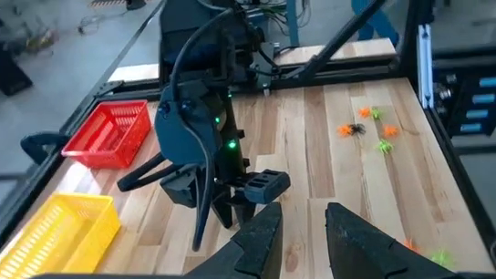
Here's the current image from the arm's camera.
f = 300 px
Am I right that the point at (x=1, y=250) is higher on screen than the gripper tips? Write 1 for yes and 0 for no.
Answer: 0
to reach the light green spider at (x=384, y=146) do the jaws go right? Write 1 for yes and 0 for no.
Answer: 1
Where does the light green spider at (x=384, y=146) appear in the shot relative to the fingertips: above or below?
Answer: above
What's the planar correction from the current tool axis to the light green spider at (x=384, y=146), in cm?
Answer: right: 17.0 cm / down: 8.7 cm
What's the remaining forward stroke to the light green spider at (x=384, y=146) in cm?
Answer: 40.1 cm
